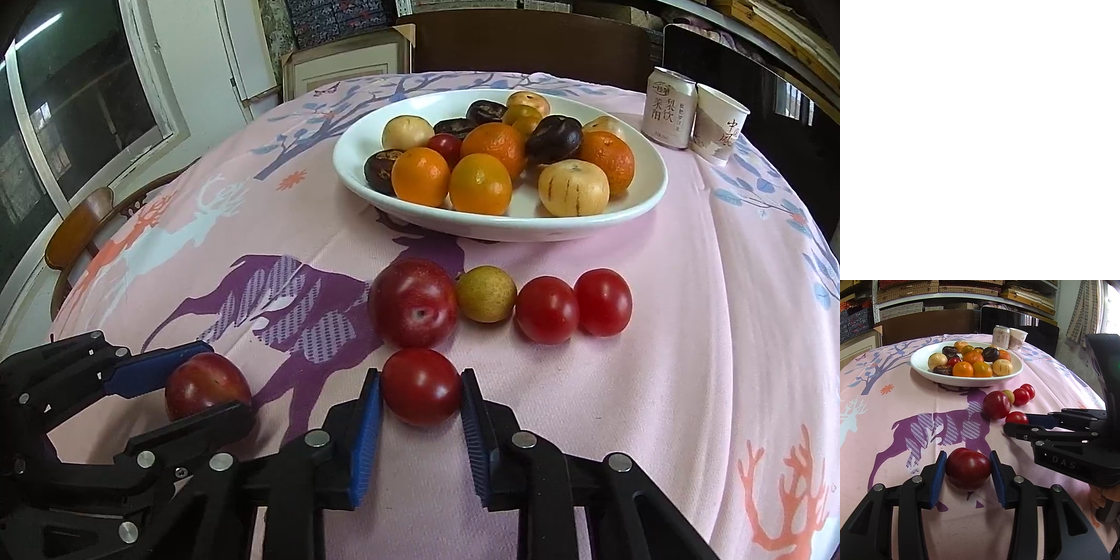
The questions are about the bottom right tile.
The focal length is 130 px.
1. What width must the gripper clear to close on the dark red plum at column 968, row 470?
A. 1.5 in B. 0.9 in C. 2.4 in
A
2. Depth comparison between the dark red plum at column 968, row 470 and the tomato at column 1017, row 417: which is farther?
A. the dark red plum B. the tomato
B
